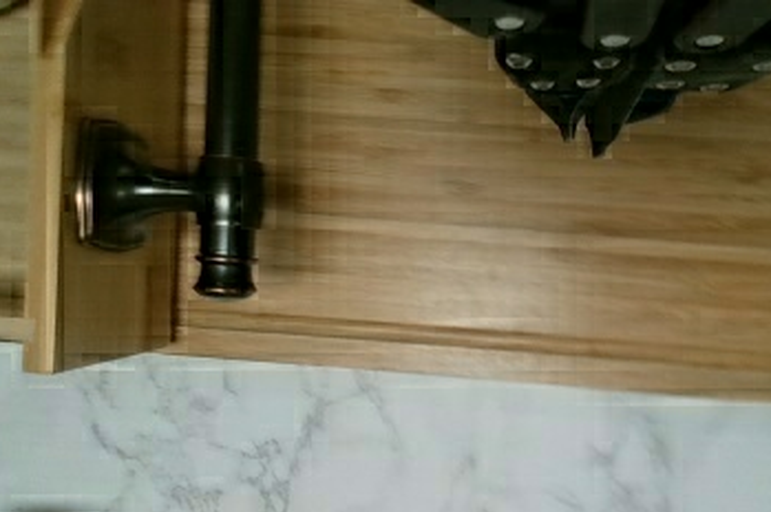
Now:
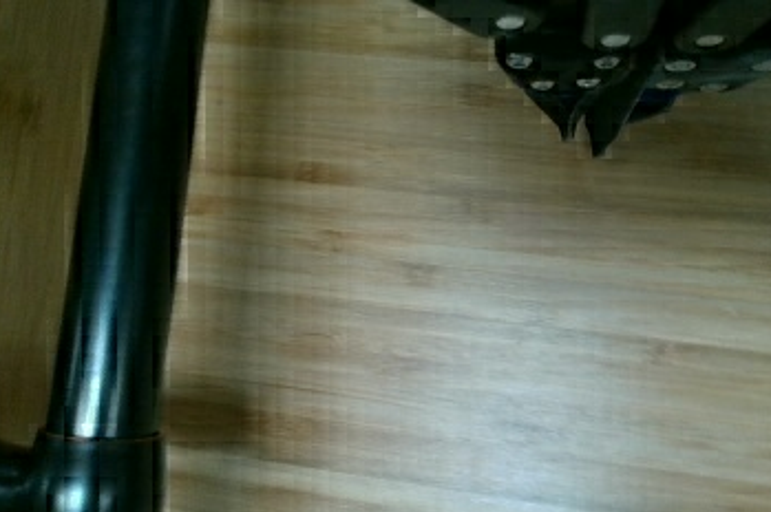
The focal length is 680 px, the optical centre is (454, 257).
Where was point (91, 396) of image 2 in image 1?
[228, 137]
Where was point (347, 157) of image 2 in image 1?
[345, 24]
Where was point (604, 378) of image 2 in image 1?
[507, 153]
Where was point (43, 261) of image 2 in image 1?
[163, 88]
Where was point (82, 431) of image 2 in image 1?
[224, 155]
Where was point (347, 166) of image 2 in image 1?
[345, 29]
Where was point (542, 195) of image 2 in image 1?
[468, 43]
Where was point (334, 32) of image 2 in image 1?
out of view
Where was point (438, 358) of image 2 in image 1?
[408, 147]
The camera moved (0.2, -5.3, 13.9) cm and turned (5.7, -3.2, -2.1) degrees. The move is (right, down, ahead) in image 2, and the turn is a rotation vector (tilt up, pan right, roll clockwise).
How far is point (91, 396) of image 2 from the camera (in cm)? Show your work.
Same point in image 1: (228, 137)
Lens distortion: small
With the camera's turn undone = (228, 137) rotated by (-5.7, 3.2, 2.1) degrees = (275, 200)
Parallax in y = 200 − 396 = -196 px
Pixels from centre = 200 − 257 = -57 px
Depth = (focal length × move down − pixels from centre × move ahead) / parallax = (680 × (-5.3) − (-57) × 13.9) / (-196) = (-3604 − (-792.3)) / (-196) = -2811.7 / (-196) = 14.3 cm
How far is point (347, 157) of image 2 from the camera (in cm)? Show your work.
Same point in image 1: (345, 24)
Lens distortion: small
With the camera's turn undone = (345, 24) rotated by (-5.7, 3.2, 2.1) degrees = (393, 96)
Parallax in y = 96 − 157 = -61 px
Pixels from centre = 96 − 257 = -161 px
Depth = (focal length × move down − pixels from centre × move ahead) / parallax = (680 × (-5.3) − (-161) × 13.9) / (-61) = (-3604 − (-2237.9)) / (-61) = -1366.1 / (-61) = 22.4 cm
